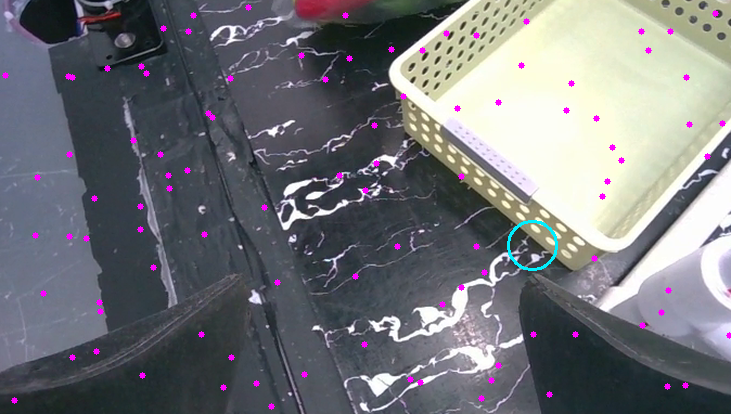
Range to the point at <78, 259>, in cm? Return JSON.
{"answer_cm": 39.9}
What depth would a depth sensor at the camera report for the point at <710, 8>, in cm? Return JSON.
{"answer_cm": 41.1}
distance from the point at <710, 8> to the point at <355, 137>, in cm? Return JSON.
{"answer_cm": 34.2}
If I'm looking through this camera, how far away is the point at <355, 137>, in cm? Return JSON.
{"answer_cm": 43.0}
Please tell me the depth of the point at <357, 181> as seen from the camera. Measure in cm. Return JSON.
{"answer_cm": 41.1}
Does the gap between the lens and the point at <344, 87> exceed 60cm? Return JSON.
{"answer": false}
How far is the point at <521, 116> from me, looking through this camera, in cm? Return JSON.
{"answer_cm": 42.3}
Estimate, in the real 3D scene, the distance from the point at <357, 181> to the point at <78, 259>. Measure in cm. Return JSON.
{"answer_cm": 24.1}
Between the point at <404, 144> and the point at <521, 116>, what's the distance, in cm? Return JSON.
{"answer_cm": 11.0}
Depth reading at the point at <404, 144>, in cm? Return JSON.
{"answer_cm": 42.3}
